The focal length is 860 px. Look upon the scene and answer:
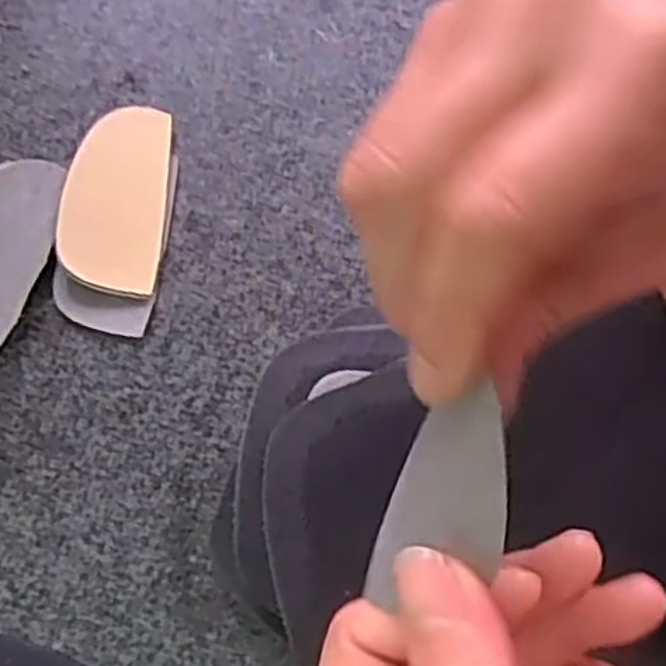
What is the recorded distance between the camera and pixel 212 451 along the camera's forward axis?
11.32 inches

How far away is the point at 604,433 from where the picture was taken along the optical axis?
0.292m

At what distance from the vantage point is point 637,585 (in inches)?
7.46

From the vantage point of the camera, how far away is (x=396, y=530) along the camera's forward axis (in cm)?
19.9

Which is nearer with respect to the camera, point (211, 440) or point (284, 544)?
point (284, 544)

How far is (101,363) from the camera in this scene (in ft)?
0.970

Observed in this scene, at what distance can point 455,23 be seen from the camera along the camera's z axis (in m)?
0.187

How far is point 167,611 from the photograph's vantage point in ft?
0.885

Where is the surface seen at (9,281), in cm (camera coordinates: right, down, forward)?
(-10.9, -1.7, 29.4)

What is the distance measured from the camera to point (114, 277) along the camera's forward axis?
11.86 inches

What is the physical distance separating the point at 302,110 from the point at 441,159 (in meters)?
0.175

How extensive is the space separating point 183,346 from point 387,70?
5.23 inches

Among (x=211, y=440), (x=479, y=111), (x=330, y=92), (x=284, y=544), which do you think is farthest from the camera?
(x=330, y=92)

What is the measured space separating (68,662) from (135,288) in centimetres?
12.5

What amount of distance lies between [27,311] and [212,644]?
0.423ft

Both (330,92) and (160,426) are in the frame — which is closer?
(160,426)

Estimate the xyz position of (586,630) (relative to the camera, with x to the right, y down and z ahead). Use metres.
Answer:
(0.059, 0.069, 0.195)

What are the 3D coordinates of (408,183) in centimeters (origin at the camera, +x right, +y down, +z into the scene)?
(1.4, -2.9, 16.9)

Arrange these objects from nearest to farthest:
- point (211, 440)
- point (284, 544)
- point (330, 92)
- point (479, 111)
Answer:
point (479, 111) → point (284, 544) → point (211, 440) → point (330, 92)

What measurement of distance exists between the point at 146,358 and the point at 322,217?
0.267 ft

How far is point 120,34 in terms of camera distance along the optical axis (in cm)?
33.7

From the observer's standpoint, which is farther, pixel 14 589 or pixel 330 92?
pixel 330 92

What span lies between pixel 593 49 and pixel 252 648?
19.9cm
